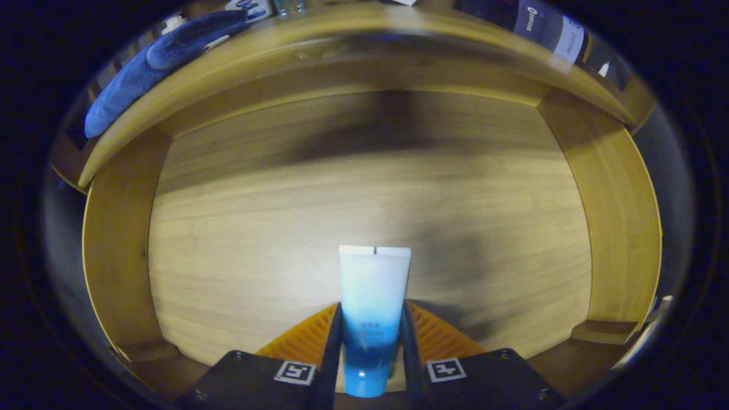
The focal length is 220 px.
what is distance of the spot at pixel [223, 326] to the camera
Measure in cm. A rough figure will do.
The estimated depth of the spot at pixel [223, 326] from the camera is 13 cm.
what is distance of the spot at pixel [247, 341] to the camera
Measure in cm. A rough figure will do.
The estimated depth of the spot at pixel [247, 341] from the camera is 12 cm.
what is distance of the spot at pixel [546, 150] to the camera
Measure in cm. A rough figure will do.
The estimated depth of the spot at pixel [546, 150] from the camera is 17 cm.
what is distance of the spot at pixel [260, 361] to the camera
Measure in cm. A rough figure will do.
The estimated depth of the spot at pixel [260, 361] from the camera is 6 cm.
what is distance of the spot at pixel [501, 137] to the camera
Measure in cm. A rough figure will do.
The estimated depth of the spot at pixel [501, 137] from the camera is 17 cm.
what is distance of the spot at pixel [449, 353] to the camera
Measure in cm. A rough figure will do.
The estimated depth of the spot at pixel [449, 353] from the camera is 7 cm.
